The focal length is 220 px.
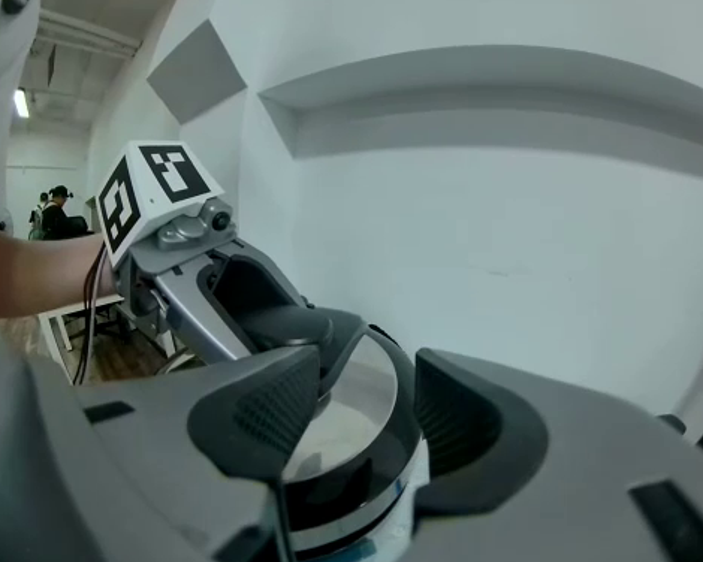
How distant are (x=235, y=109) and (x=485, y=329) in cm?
82.6

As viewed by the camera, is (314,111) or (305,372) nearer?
(305,372)

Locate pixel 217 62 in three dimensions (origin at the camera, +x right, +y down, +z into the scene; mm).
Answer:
(-345, -505, 348)

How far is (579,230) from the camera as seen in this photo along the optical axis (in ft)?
1.130

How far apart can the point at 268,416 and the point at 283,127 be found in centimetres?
68.1

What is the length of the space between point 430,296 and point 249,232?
1.554 feet

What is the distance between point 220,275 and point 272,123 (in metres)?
0.527

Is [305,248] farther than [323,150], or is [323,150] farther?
[305,248]

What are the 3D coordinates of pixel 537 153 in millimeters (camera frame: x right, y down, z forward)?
(403, -262, 341)

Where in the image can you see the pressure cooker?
[341, 520]

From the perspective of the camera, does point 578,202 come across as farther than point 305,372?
Yes

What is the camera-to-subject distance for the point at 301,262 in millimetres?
674

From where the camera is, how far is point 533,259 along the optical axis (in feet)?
1.337

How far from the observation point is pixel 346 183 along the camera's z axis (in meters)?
0.552

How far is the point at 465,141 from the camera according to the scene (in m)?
0.402

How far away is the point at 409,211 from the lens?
0.502 meters

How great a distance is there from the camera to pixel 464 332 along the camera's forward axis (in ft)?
1.691

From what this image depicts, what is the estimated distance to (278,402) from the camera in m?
0.082
